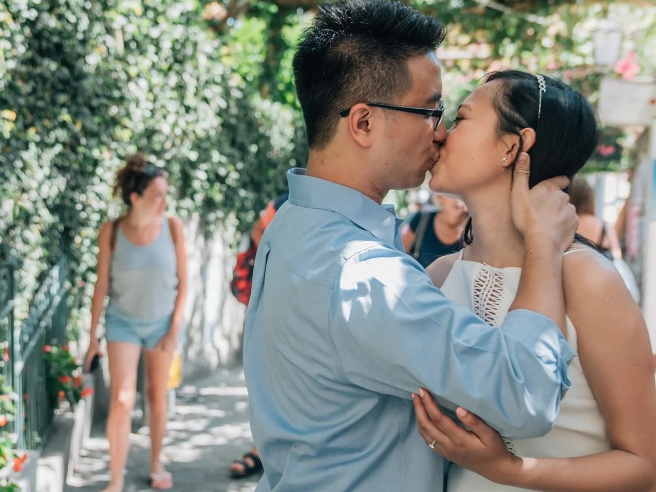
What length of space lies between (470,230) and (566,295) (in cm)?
40

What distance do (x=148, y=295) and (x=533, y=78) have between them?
13.9 ft

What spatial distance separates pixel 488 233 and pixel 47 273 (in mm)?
4965

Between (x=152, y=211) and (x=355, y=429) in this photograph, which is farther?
(x=152, y=211)

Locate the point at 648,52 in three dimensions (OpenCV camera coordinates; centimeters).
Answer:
(725, -440, 2226)

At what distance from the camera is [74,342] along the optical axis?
7.81 metres

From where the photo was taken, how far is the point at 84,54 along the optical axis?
716 cm

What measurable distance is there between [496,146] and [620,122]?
341 inches

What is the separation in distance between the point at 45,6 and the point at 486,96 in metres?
5.21

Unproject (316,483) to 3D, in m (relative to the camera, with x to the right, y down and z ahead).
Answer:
(-0.03, 0.50, 2.09)

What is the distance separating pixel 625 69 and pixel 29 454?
11.9 metres

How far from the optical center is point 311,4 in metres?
13.6

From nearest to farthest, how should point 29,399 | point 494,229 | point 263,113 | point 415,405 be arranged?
point 415,405 < point 494,229 < point 29,399 < point 263,113

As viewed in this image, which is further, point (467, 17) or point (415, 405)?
point (467, 17)

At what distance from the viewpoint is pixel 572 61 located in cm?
1650

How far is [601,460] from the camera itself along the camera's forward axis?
81.1 inches

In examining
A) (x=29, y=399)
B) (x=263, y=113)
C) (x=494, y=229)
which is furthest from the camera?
(x=263, y=113)

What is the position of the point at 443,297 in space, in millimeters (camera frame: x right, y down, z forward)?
(218, 96, 1866)

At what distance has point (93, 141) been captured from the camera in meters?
7.45

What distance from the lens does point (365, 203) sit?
2137 millimetres

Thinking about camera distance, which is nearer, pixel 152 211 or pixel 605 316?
pixel 605 316

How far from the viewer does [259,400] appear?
7.31 ft

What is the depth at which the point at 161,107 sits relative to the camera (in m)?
8.50
